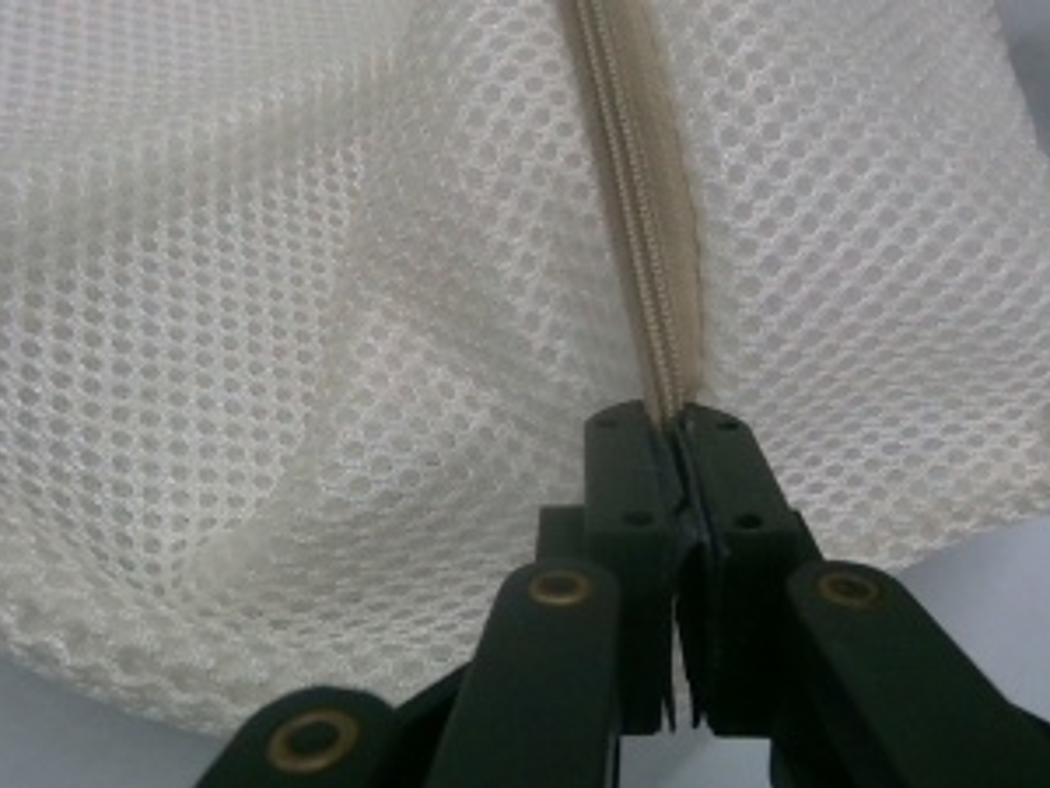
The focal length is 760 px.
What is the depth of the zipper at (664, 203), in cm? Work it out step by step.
Physical size ~ 1.2 cm
Edge pixels: (616, 213), (692, 198)
Size in the image = sqrt((692 - 616)**2 + (213 - 198)**2) = 77 px
Distance = focal length * physical size / size in the image = 760 * 1.2 / 77 = 11.8 cm
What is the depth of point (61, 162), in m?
0.142
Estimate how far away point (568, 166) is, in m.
0.115
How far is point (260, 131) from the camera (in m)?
0.169
